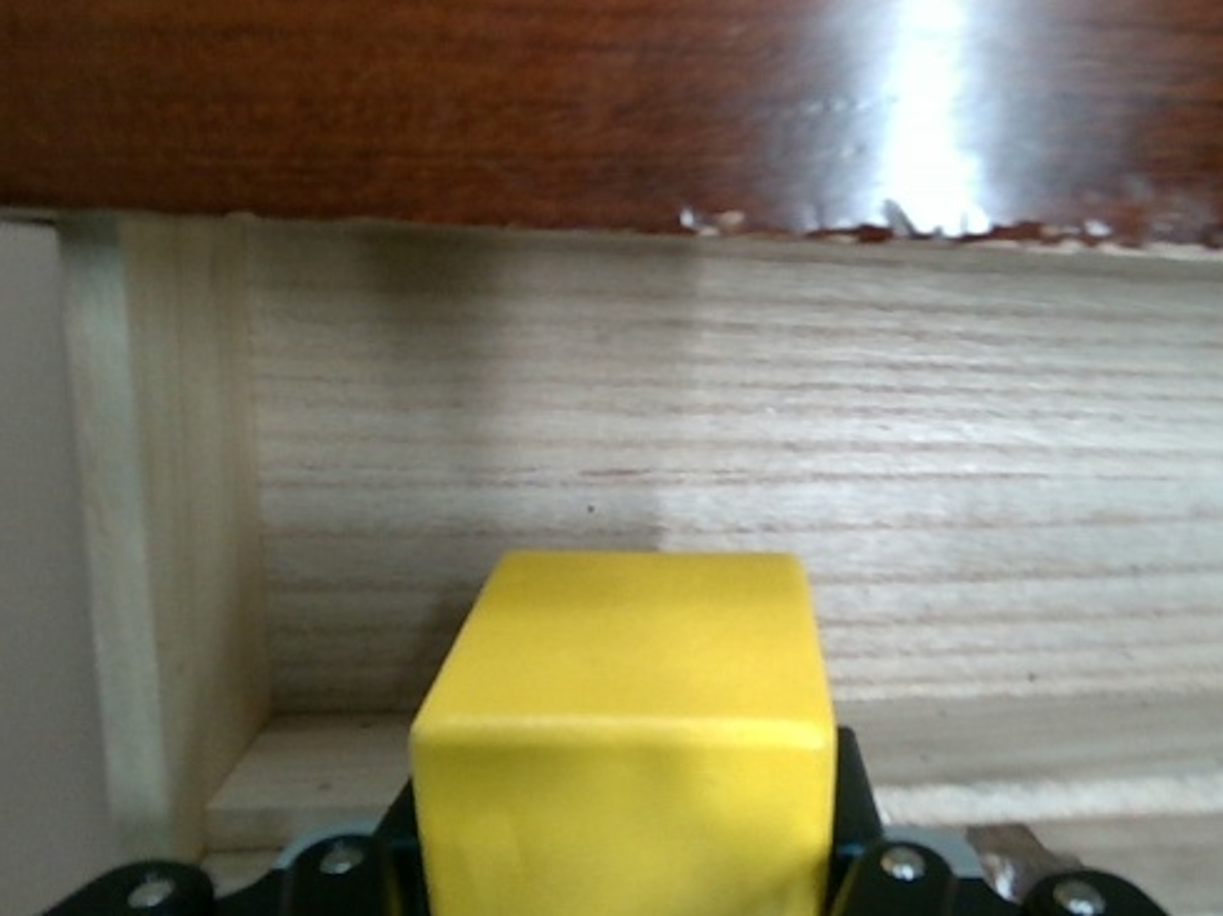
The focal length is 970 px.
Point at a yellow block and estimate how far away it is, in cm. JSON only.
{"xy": [626, 722], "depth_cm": 11.5}
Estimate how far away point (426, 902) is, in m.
0.122
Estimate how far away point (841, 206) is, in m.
0.128
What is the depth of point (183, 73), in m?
0.117
